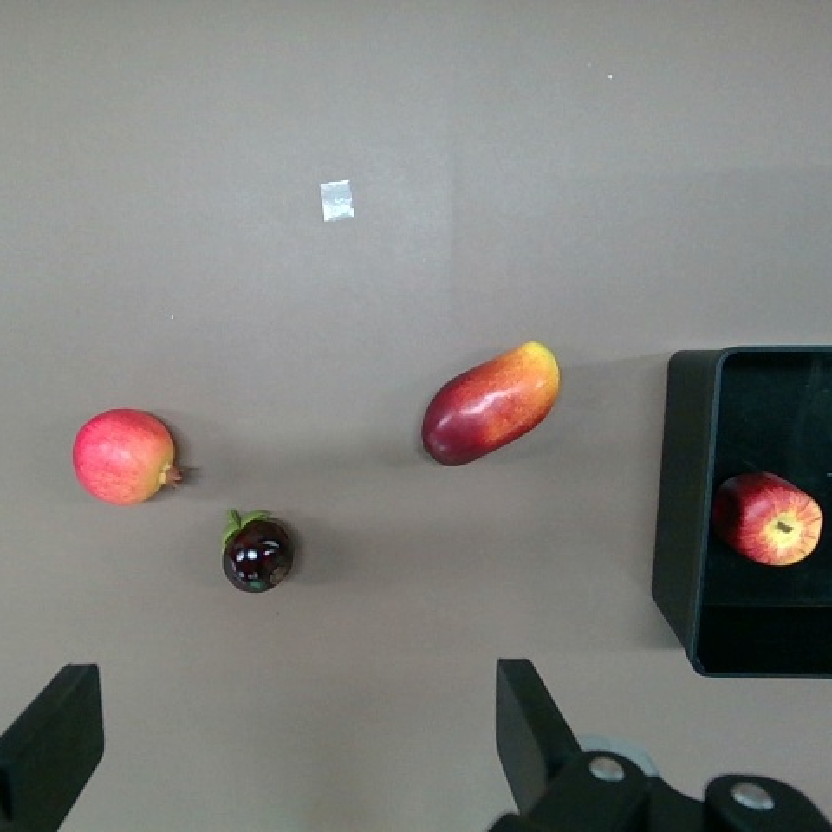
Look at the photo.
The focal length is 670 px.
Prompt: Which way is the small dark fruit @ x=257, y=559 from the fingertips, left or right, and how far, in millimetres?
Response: 61 millimetres to the left

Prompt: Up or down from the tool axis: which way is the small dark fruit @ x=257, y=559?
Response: down

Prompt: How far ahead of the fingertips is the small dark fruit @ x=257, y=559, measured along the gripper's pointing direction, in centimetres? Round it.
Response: 37 centimetres

